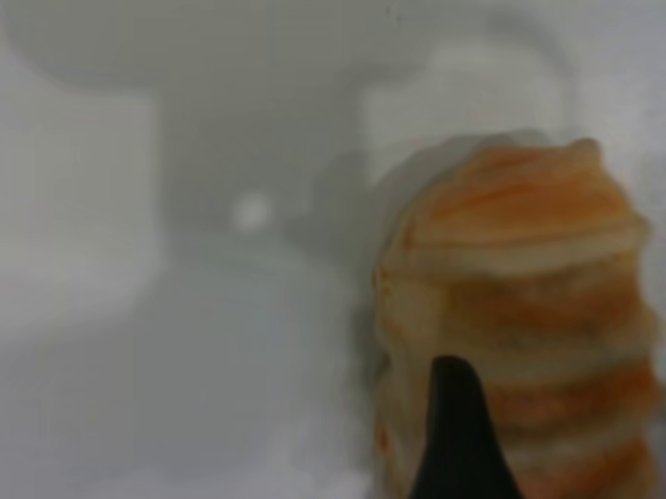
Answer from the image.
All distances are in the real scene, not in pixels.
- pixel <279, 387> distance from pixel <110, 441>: 4.1 cm
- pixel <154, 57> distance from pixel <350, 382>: 9.0 cm
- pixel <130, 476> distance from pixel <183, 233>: 6.0 cm
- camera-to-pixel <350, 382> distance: 16.2 cm
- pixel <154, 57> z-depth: 13.9 cm
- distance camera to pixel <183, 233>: 14.6 cm
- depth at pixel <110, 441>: 15.0 cm
